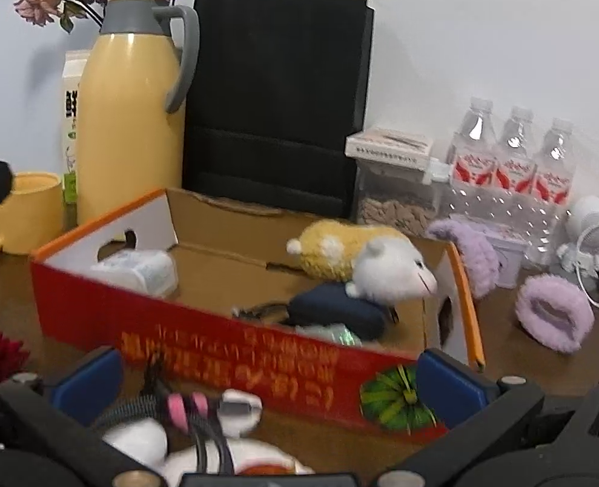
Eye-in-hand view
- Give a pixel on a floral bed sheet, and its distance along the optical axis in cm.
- I can't answer that: there isn't a floral bed sheet in the photo.
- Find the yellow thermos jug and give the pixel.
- (131, 123)
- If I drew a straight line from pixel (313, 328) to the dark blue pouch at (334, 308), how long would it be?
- 3.4 cm
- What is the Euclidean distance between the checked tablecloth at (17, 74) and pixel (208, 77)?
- I can't answer that: there isn't a checked tablecloth in the photo.
